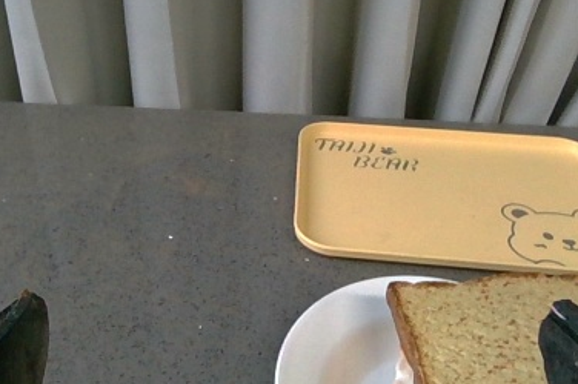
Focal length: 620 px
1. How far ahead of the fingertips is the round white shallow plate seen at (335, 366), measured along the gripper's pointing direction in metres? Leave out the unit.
0.198
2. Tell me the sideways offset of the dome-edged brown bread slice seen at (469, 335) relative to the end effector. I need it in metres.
right by 0.122
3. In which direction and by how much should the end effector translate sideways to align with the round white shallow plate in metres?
right by 0.055
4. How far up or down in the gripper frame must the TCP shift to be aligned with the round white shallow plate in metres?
down by 0.219
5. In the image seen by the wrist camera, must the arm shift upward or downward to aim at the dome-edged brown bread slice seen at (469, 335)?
down
